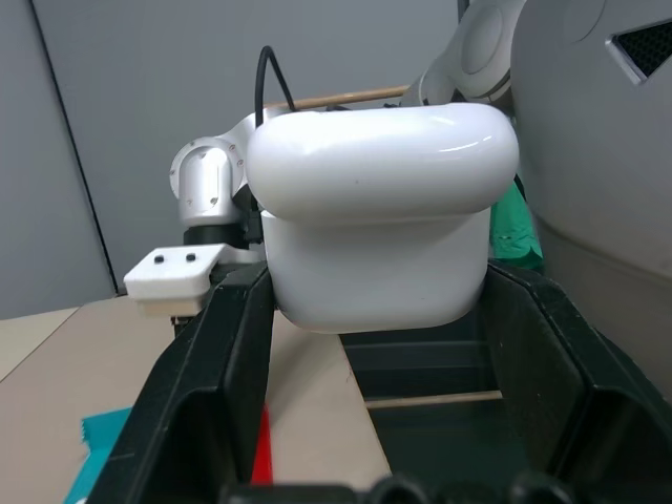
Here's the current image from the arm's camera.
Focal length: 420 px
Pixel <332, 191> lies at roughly 72 mm from the camera.
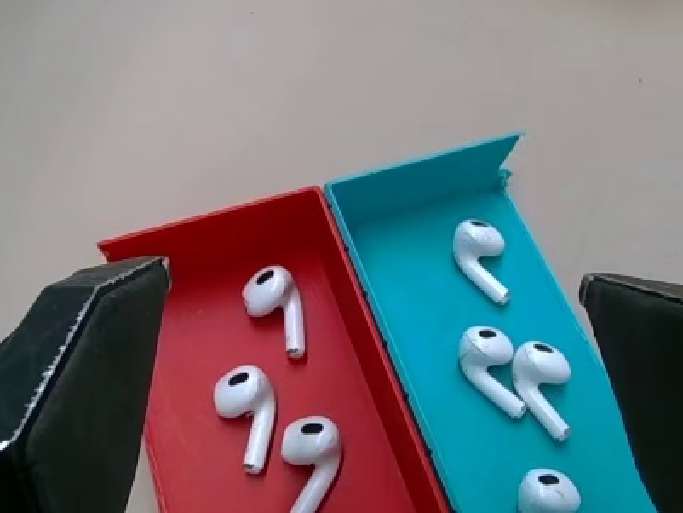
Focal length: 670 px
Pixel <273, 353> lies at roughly 217 mm from the camera.
